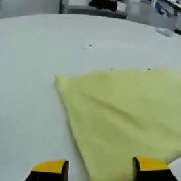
camera to the yellow garment at x=134, y=114 distance pls
1. 217 mm
2. 128 mm
1
Which is nearest the camera out of the spot at x=121, y=152 and the spot at x=120, y=28?
1. the spot at x=121, y=152
2. the spot at x=120, y=28
1
I need to know which is nearer the camera, the spot at x=109, y=65 or the spot at x=102, y=173.
1. the spot at x=102, y=173
2. the spot at x=109, y=65
1
distance from the spot at x=102, y=173 to the yellow garment at x=134, y=114?
1. 173 mm
2. 112 mm
2
What's the camera's distance to the spot at x=156, y=134?
1. 307 mm
2. 489 mm
3. 192 mm
4. 779 mm
3
